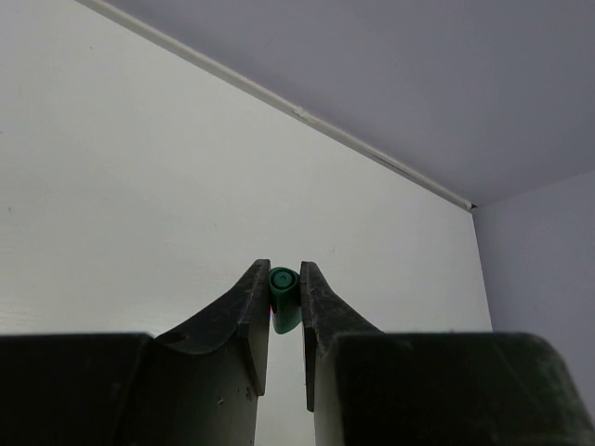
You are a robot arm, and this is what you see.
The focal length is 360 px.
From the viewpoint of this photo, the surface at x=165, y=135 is 40.1 cm away.
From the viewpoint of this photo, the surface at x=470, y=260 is 77.5 cm away.
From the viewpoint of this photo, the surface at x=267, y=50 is 47.4 cm away.
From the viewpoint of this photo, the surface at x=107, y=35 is 39.1 cm away.
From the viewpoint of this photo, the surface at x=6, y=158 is 29.9 cm away.
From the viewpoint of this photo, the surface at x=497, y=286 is 80.1 cm away.
